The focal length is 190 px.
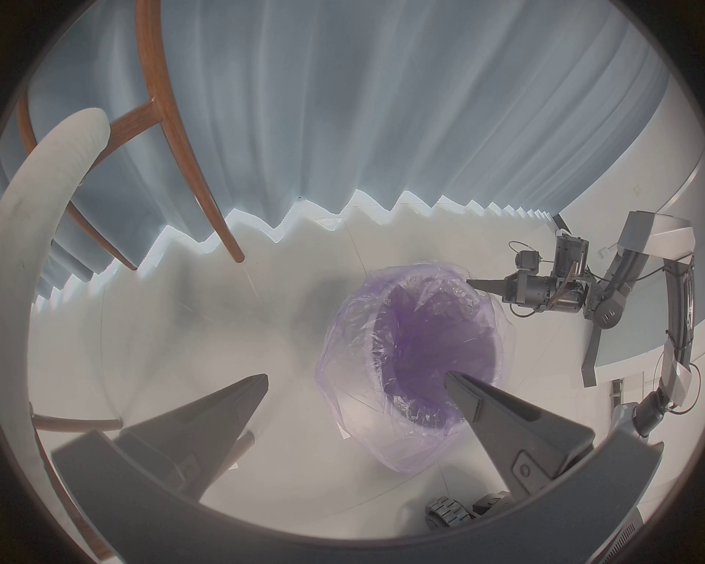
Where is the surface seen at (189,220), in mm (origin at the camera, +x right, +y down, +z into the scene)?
(-394, -151, 361)

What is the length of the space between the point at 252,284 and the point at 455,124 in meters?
0.705

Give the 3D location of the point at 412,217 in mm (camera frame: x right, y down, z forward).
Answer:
(225, -243, 667)

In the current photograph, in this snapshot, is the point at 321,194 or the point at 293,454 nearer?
the point at 293,454

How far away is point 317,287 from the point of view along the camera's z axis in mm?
475

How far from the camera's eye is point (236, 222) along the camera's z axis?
49.4cm

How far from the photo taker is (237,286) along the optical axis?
1.401 ft

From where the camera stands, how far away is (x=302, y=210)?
563 mm

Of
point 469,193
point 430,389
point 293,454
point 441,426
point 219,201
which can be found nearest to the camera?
point 441,426

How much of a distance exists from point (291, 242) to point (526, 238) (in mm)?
1279

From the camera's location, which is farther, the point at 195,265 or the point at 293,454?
the point at 195,265

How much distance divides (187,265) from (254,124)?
15.54 inches

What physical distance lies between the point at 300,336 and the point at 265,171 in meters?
0.360

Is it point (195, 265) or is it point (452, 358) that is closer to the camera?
point (452, 358)

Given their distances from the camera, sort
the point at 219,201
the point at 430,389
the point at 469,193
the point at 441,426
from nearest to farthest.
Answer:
the point at 441,426 → the point at 430,389 → the point at 219,201 → the point at 469,193

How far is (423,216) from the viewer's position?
26.92 inches

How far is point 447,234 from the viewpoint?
2.223ft

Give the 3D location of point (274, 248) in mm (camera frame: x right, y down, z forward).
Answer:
(-211, -92, 491)

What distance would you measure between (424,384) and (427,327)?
106mm

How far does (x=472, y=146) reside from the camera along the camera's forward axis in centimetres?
43.5

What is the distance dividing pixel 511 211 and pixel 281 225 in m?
1.339

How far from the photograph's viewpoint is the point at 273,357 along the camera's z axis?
386 millimetres

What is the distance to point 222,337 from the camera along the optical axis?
0.373m
